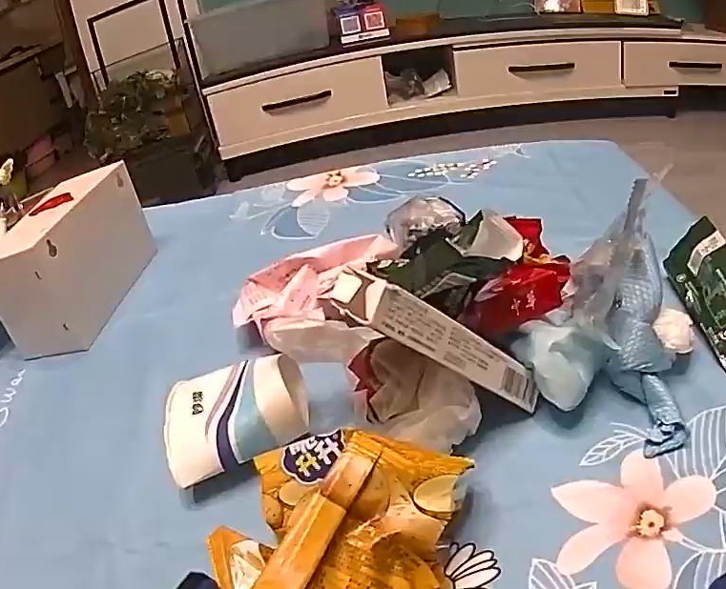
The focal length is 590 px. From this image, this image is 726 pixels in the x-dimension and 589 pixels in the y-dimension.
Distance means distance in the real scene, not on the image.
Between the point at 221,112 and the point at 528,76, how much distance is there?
1058 millimetres

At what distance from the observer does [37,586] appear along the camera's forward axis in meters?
0.315

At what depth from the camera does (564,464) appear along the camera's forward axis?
31.0 cm

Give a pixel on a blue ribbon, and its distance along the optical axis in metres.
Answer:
[631, 335], 0.321 metres

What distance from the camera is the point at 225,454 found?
340 mm

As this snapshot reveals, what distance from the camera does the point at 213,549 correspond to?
0.278 m

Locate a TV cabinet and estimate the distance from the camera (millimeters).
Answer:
(487, 78), 1927 millimeters

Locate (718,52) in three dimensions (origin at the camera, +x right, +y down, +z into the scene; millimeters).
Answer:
(1287, -1012, 1829)

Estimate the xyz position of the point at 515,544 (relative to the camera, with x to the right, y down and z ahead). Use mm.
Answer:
(77, 128, 275)

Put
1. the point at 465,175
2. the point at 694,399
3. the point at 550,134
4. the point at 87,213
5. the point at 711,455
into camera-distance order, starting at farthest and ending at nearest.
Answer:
the point at 550,134 > the point at 465,175 > the point at 87,213 > the point at 694,399 > the point at 711,455

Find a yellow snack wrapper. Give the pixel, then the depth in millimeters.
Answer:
(344, 564), 241 millimeters

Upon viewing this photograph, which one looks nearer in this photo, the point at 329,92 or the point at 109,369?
the point at 109,369

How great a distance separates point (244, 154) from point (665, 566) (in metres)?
2.001

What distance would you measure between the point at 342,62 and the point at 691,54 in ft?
4.171

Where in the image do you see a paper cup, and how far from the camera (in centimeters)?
[235,416], 34.5 centimeters

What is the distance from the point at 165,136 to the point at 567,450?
2078 millimetres

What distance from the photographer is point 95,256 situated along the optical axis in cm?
57.2

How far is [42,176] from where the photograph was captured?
10.144 feet

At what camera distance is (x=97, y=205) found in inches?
22.89

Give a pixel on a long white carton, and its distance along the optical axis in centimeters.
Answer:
(449, 345), 29.5 centimeters

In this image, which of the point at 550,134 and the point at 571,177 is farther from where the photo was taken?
the point at 550,134

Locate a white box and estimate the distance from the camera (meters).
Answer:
(68, 269), 0.529 meters

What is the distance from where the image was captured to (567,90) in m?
1.942
